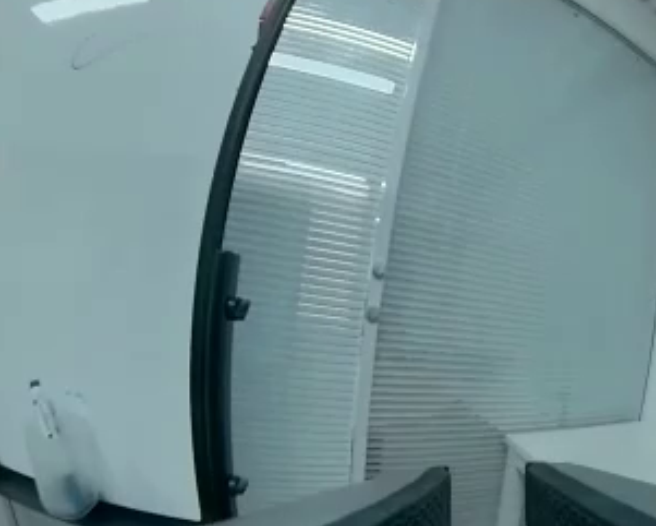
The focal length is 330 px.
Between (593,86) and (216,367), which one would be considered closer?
(216,367)

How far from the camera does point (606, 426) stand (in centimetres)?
71.7

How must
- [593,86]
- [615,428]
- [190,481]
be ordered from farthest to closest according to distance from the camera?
[593,86]
[615,428]
[190,481]

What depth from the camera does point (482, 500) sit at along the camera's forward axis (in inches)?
29.58

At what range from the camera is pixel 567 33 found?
2.960ft

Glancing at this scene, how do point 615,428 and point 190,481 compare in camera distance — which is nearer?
point 190,481

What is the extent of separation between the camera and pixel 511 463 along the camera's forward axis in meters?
0.702

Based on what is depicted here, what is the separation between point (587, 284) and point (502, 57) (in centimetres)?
80.1

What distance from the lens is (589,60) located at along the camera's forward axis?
0.893 m

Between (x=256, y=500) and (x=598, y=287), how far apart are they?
1.203 meters

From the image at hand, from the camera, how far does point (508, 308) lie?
807 mm

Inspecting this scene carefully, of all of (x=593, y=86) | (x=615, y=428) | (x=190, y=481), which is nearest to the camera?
(x=190, y=481)

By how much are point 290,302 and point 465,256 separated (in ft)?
1.503

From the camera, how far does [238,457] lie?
0.794 metres

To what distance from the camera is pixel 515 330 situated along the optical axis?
2.626ft

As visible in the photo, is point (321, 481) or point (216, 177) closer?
point (216, 177)

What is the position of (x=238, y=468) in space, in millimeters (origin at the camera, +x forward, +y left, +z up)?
(791, 260, -493)

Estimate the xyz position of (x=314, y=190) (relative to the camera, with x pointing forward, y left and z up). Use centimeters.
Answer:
(84.6, 3.5, 17.4)

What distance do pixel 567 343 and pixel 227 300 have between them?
939 mm

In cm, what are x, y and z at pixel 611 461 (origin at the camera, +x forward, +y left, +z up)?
(50.3, -65.2, -49.8)

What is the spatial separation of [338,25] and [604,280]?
1.141 meters

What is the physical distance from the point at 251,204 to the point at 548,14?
1214mm

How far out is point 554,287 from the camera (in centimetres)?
81.0
